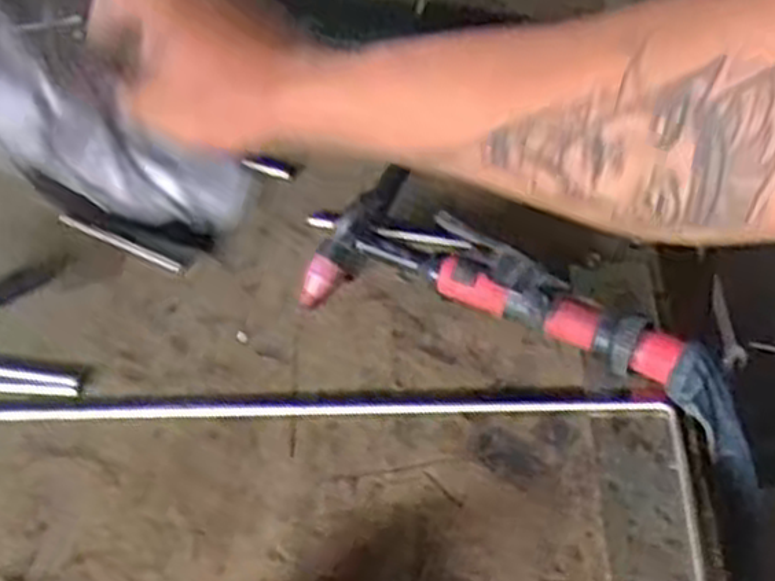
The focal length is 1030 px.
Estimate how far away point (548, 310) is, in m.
0.51
